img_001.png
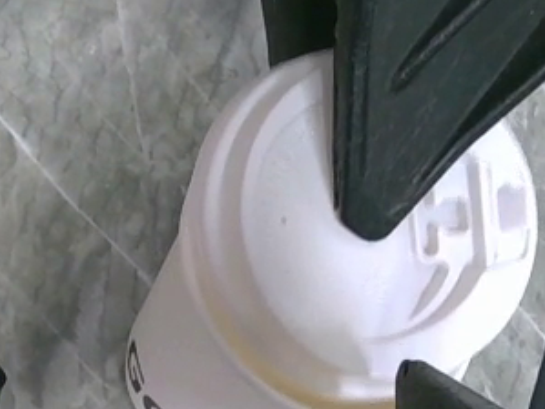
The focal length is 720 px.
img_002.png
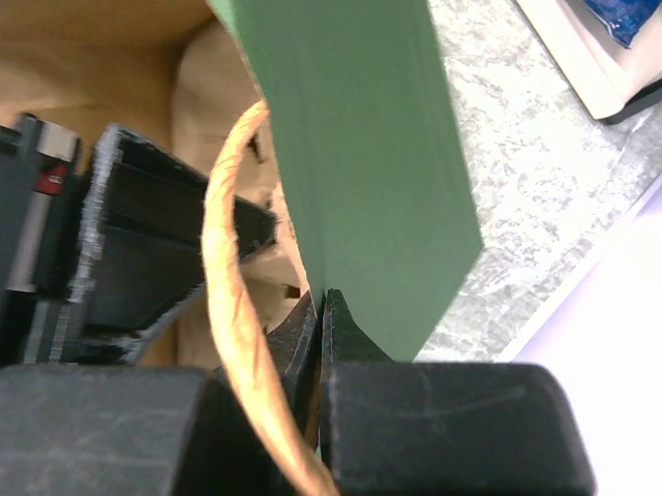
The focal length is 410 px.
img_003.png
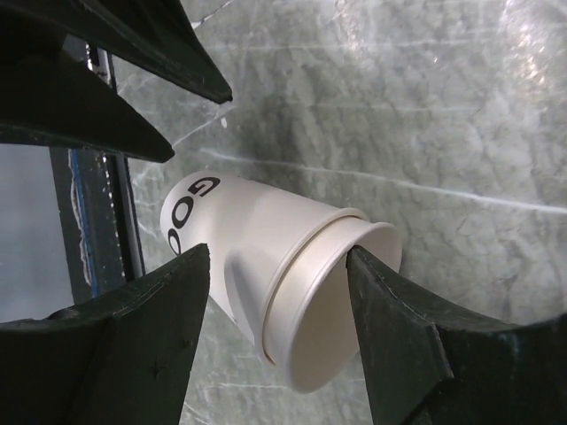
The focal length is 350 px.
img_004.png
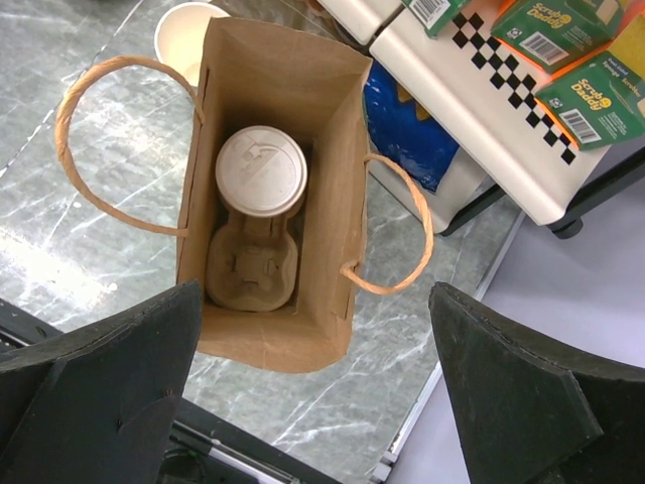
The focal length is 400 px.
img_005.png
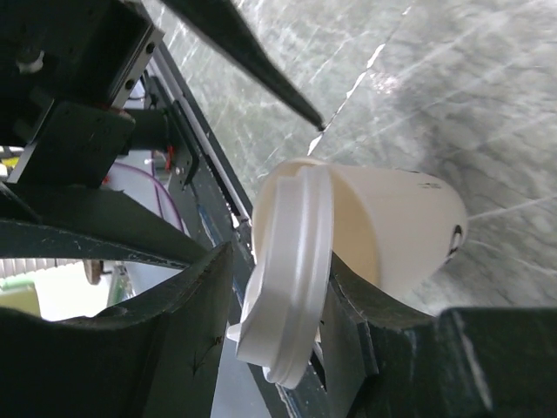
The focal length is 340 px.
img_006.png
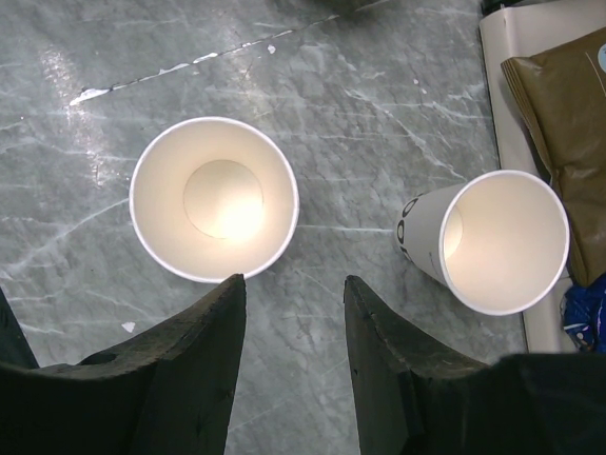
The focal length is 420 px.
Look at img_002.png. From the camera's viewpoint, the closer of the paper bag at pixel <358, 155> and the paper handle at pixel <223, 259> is the paper handle.
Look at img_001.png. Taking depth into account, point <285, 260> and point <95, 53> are 17 cm apart.
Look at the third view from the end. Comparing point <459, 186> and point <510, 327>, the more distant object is point <459, 186>.
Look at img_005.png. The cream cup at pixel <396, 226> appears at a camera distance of 15 cm.
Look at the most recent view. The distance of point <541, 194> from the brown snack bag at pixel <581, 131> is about 9 cm.
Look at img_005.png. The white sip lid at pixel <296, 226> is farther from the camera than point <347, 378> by 4 cm.
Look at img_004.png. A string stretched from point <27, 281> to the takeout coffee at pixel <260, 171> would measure 31 cm.
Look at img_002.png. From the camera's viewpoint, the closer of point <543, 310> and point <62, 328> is point <62, 328>.
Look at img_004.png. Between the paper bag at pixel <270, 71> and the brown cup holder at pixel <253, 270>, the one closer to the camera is the paper bag.
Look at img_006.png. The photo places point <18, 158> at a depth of 30 cm.
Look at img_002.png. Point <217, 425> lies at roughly 4 cm from the camera.
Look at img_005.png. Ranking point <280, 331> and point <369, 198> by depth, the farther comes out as point <369, 198>.
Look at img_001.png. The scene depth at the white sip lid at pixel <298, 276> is 16 cm.
